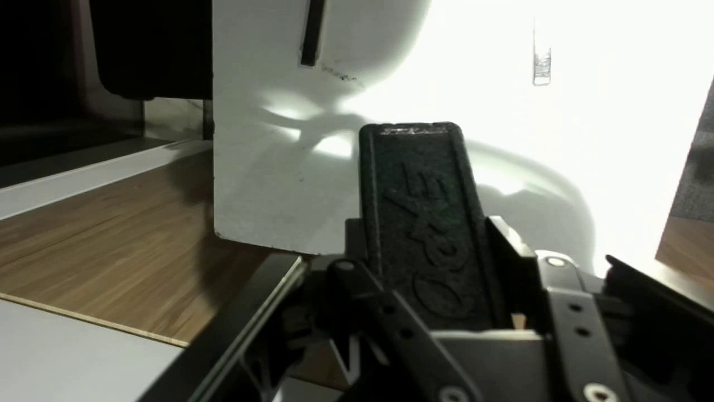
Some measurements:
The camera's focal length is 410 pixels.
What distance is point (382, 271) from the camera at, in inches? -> 5.8 in
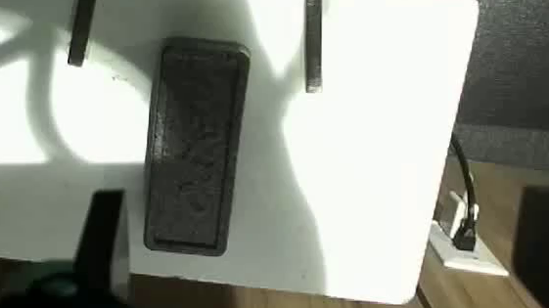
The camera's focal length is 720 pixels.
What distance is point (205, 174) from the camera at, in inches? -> 16.9 in
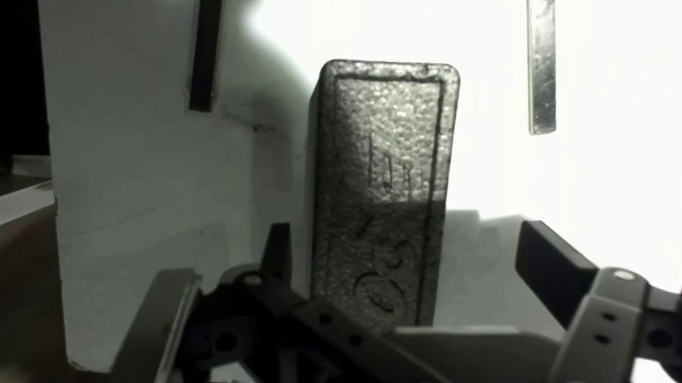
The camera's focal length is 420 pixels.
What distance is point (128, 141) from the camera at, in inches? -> 7.7 in
